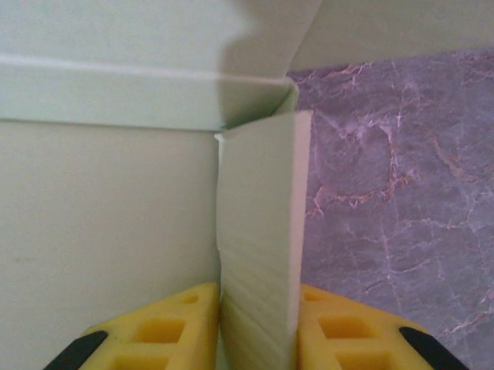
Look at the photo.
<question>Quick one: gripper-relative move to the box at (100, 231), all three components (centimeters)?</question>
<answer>4.6 cm left, 1.9 cm up, 0.7 cm forward</answer>
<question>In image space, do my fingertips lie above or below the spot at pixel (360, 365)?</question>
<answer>above</answer>
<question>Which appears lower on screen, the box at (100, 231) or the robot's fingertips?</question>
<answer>the robot's fingertips</answer>
